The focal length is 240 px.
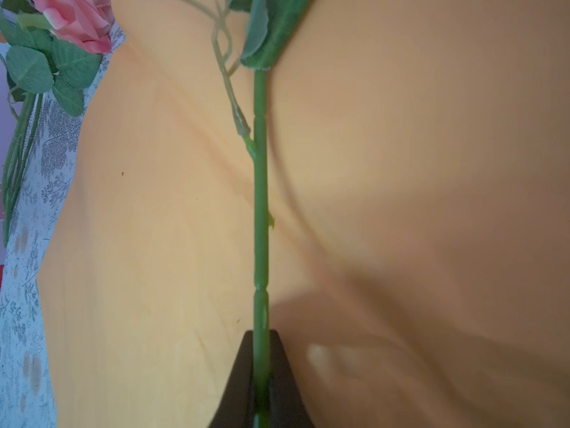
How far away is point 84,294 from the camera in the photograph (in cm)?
18.6

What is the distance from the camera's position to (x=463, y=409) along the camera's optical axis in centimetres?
6.9

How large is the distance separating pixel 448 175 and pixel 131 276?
167 millimetres

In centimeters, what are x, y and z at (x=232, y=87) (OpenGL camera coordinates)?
(-2.4, 5.2, -10.3)

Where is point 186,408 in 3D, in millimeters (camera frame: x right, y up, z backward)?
(-48, -88, -113)

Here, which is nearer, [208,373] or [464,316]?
[464,316]

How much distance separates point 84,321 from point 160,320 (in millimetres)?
114

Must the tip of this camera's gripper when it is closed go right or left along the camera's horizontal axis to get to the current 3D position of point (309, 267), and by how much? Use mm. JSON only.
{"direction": "right", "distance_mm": 19}

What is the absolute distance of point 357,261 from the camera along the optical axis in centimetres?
8.1

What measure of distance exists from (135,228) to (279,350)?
0.12 metres

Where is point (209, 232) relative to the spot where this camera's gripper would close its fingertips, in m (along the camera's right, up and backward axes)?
(-0.025, 0.041, -0.014)

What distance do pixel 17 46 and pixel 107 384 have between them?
31.3 centimetres

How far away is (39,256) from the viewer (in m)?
0.27

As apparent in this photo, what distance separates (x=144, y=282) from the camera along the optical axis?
5.33 inches

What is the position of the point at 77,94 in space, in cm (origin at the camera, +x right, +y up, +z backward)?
(-22.8, 12.3, -23.8)

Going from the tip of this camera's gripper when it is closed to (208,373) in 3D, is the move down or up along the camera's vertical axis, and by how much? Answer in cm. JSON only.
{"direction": "down", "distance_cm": 2.0}

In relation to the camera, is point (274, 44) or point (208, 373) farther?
point (208, 373)

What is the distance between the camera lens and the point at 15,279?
32.2 centimetres

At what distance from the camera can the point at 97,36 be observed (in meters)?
0.21

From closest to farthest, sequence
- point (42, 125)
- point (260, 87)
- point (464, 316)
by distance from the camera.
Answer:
point (464, 316) < point (260, 87) < point (42, 125)

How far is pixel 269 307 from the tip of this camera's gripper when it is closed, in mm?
14

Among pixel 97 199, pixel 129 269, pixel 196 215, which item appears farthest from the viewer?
pixel 97 199

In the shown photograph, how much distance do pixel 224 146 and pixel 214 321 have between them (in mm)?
74

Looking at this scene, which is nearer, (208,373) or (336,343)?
(336,343)

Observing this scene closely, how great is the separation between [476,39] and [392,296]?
0.230 ft

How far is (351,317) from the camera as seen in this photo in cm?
8.3

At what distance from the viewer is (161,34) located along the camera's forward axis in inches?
5.37
